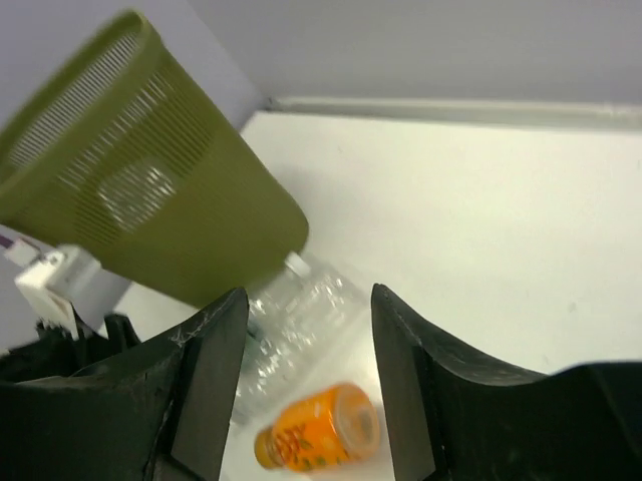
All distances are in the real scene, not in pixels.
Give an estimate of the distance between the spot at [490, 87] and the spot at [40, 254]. Approx. 50.7 centimeters
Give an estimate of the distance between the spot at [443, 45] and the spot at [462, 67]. Approx. 3.6 centimeters
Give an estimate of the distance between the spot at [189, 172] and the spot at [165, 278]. Approx. 13.9 centimeters
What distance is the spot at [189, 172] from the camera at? Approx. 38.9 centimeters
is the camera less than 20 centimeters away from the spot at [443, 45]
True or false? False
